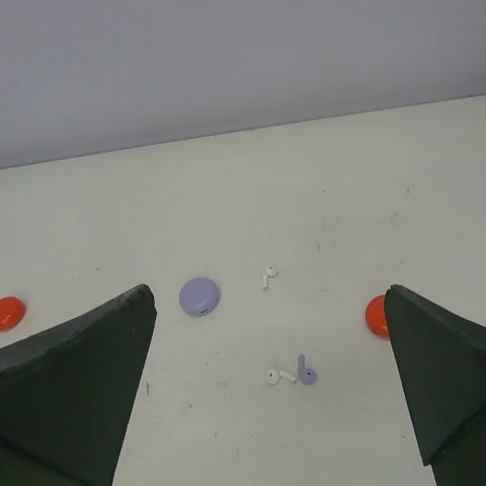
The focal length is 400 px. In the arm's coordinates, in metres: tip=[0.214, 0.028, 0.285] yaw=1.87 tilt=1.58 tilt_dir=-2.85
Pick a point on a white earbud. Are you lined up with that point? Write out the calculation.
White earbud: at (275, 375)
Going straight down, the gripper lands at: (333, 455)
Gap right in the picture ≈ -0.052 m
Gap up in the picture ≈ 0.078 m
Picture right, in the arm's axes = (cos(yaw), sin(yaw)) = (cos(1.87), sin(1.87)) = (-0.295, 0.956)
Picture up, in the arm's axes = (-sin(yaw), cos(yaw)) = (-0.956, -0.295)
Move = gap right × picture right + gap up × picture up = -0.052 × (-0.295, 0.956) + 0.078 × (-0.956, -0.295) = (-0.059, -0.073) m
New position = tip + move = (0.214, 0.028) + (-0.059, -0.073) = (0.155, -0.045) m
Length of the move = √((-0.059)² + (-0.073)²) = 0.094 m
Lined up (within 0.02 m)? 0.094 ≥ 0.02, so no
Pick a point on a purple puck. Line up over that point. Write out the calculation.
Purple puck: at (198, 294)
Going straight down, the gripper lands at: (333, 455)
Gap right in the picture ≈ -0.144 m
Gap up in the picture ≈ 0.179 m
Picture right, in the arm's axes = (cos(yaw), sin(yaw)) = (cos(1.87), sin(1.87)) = (-0.295, 0.956)
Picture up, in the arm's axes = (-sin(yaw), cos(yaw)) = (-0.956, -0.295)
Move = gap right × picture right + gap up × picture up = -0.144 × (-0.295, 0.956) + 0.179 × (-0.956, -0.295) = (-0.129, -0.190) m
New position = tip + move = (0.214, 0.028) + (-0.129, -0.190) = (0.085, -0.162) m
Length of the move = √((-0.129)² + (-0.190)²) = 0.230 m
Lined up before the move (within 0.02 m)? 0.230 ≥ 0.02, so no
